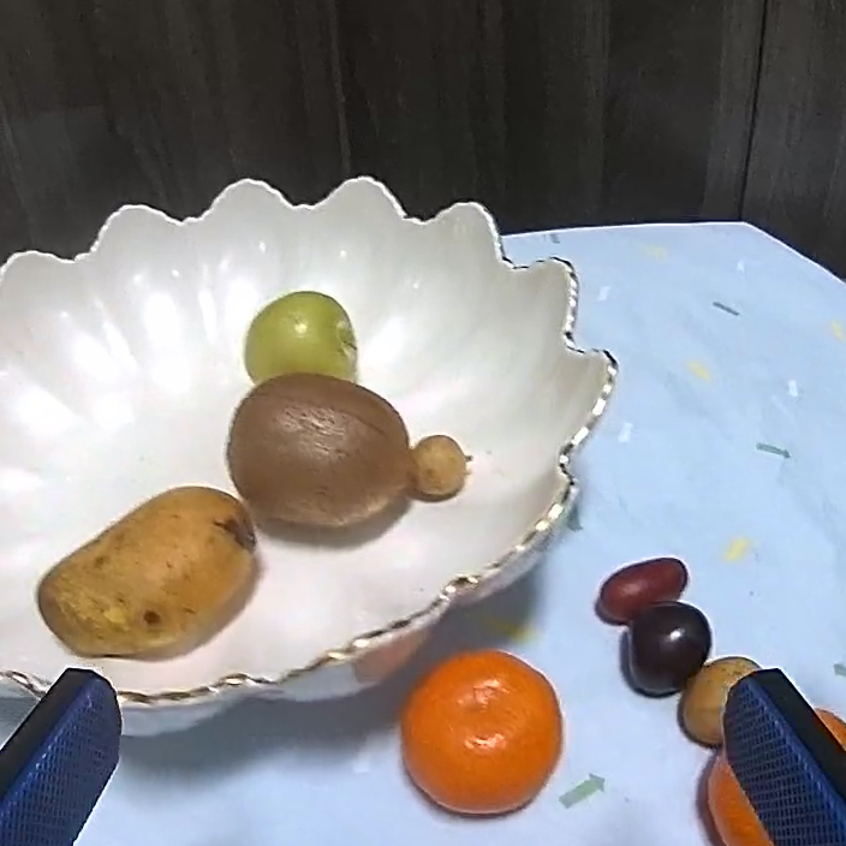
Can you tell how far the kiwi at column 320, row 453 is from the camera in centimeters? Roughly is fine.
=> From where the picture was taken, the kiwi at column 320, row 453 is about 24 cm away.
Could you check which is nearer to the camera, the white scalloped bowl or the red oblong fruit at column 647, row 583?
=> Between the white scalloped bowl and the red oblong fruit at column 647, row 583, the one that comes first in depth is the red oblong fruit.
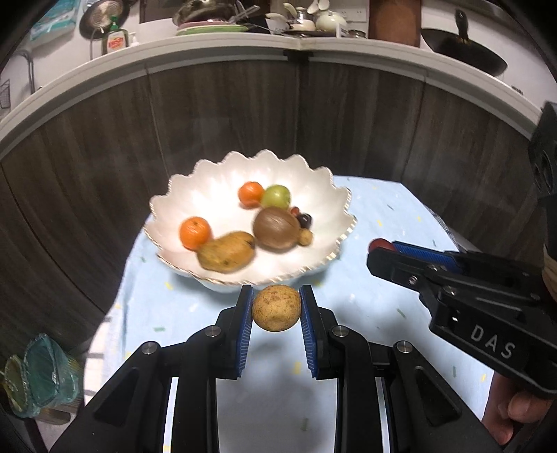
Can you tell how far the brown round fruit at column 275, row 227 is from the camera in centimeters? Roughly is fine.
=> From where the picture was taken, the brown round fruit at column 275, row 227 is about 26 cm away.
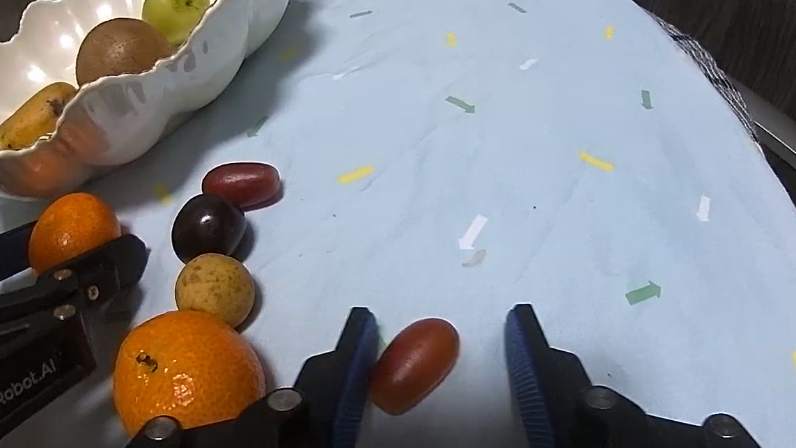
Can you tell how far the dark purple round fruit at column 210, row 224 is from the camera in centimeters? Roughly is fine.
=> From where the picture was taken, the dark purple round fruit at column 210, row 224 is about 13 cm away.
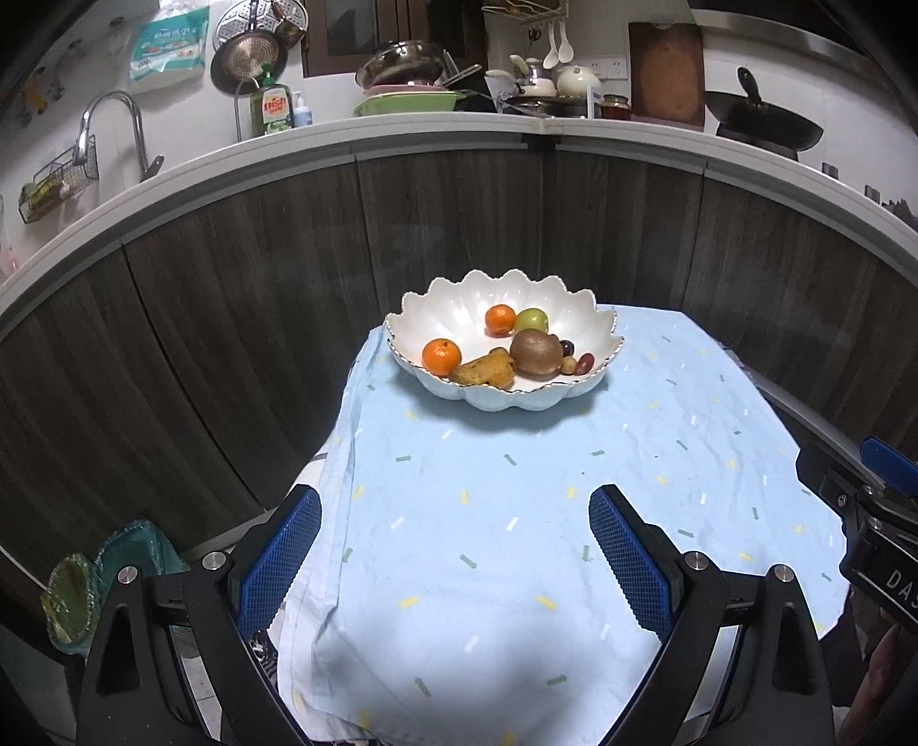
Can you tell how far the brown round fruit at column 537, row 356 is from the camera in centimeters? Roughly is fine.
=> From where the picture was taken, the brown round fruit at column 537, row 356 is about 39 cm away.
